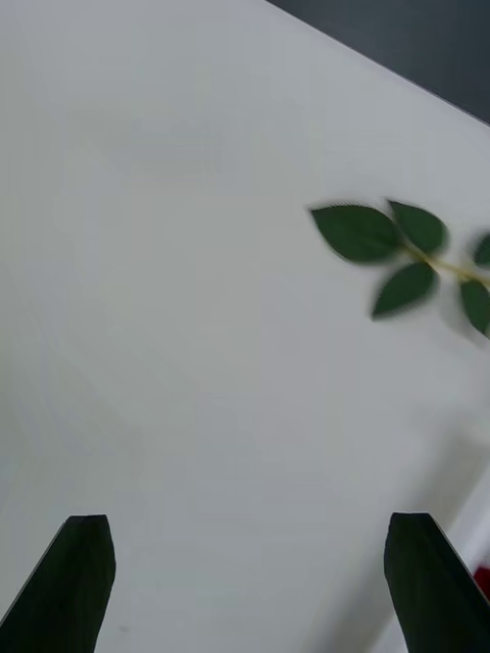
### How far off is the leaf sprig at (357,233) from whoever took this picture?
307 millimeters

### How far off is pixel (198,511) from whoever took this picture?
299 millimeters

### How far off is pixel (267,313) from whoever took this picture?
311 millimeters

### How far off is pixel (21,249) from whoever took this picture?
332 millimeters

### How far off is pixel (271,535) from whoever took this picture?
293 millimeters

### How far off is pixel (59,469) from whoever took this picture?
310 millimeters

